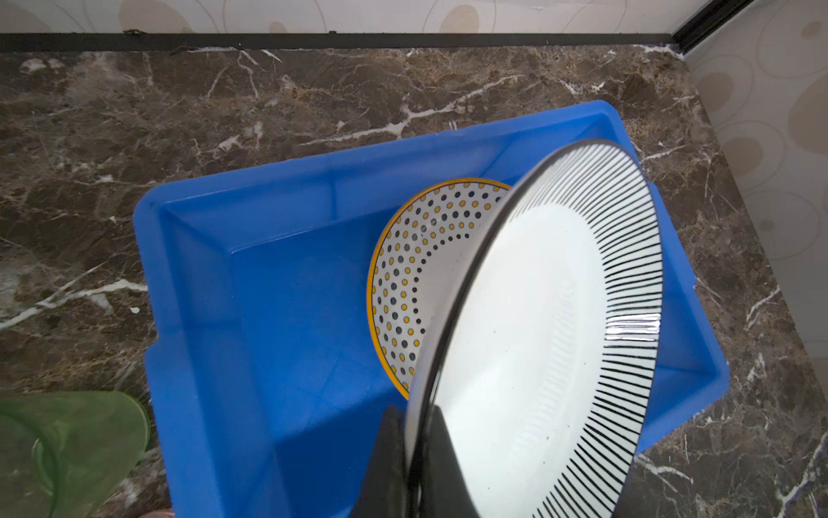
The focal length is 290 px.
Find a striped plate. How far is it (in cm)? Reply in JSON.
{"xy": [541, 340], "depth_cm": 16.3}
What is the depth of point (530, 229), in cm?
13.9
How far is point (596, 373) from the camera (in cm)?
19.0
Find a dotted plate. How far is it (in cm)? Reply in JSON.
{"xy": [424, 243], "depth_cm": 26.8}
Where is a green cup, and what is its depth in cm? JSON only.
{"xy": [73, 437], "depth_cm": 14.6}
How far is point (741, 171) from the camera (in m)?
0.47
